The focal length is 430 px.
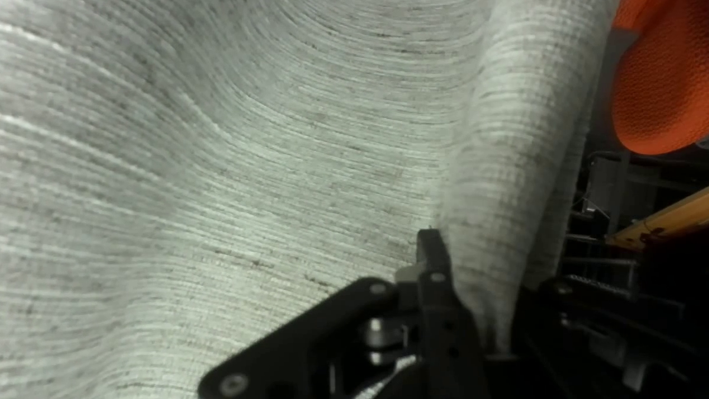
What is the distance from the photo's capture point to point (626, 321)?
104mm

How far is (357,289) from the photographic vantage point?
0.390 ft

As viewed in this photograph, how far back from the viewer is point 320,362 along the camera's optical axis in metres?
0.098

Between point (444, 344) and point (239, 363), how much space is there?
0.043 m

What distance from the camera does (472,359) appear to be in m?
0.086

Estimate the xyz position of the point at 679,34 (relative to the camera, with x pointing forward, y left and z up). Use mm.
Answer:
(979, -733, 373)

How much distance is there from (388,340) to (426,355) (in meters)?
0.036

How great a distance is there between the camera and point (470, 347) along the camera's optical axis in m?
0.090

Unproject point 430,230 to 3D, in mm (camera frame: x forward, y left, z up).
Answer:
(164, -29, -12)

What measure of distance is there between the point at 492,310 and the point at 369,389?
40mm

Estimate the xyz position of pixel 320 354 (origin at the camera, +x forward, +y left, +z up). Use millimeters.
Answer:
(97, 8, -35)

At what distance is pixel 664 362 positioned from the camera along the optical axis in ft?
0.320

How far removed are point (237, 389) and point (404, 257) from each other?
105 mm

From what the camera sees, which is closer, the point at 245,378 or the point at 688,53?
the point at 245,378

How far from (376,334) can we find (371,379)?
1.2 centimetres

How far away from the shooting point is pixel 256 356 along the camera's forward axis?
94 millimetres

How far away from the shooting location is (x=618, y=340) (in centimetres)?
10.5

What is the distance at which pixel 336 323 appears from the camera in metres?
0.105

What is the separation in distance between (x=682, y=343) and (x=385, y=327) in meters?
0.069

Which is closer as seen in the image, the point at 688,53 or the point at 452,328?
the point at 452,328
